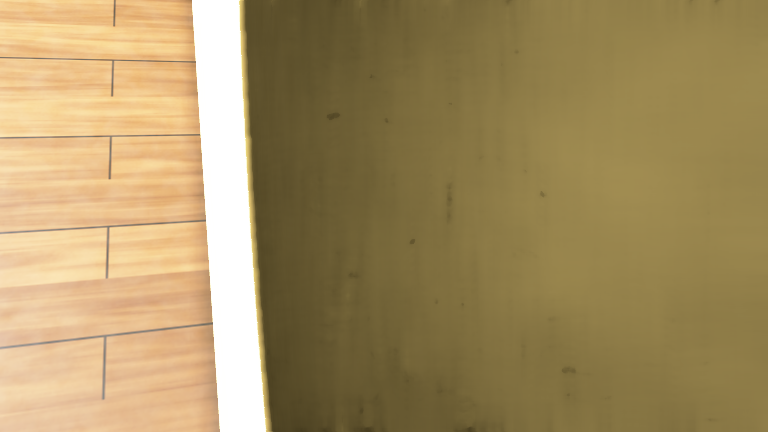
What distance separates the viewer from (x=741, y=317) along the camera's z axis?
0.258ft

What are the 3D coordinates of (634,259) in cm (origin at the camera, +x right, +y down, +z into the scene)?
(4.4, 0.8, 9.8)

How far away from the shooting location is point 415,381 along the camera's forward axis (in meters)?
0.209

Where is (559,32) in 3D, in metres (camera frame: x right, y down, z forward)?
(0.036, -0.038, 0.114)

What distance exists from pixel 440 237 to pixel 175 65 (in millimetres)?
1426

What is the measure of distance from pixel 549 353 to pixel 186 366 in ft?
3.485

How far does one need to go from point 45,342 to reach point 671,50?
1187 mm

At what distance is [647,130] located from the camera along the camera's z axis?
0.093m

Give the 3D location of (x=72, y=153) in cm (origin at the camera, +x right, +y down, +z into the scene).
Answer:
(-69.5, -14.0, 123.5)

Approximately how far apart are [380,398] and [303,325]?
0.212 m

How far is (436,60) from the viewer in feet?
0.566

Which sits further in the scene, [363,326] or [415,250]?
[363,326]

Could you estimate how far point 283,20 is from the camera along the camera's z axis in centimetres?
45.8

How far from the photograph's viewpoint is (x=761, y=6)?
2.88 inches

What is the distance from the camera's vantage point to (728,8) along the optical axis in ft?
0.254

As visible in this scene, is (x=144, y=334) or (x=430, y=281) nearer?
(x=430, y=281)

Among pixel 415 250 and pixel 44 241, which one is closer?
pixel 415 250

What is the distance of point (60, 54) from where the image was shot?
1362mm

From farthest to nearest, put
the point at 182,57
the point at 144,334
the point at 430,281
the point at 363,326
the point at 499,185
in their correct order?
the point at 182,57
the point at 144,334
the point at 363,326
the point at 430,281
the point at 499,185

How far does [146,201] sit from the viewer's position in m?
1.219

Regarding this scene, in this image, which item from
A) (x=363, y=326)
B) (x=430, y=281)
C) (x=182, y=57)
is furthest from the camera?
(x=182, y=57)

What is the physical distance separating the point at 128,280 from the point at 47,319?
0.155 meters
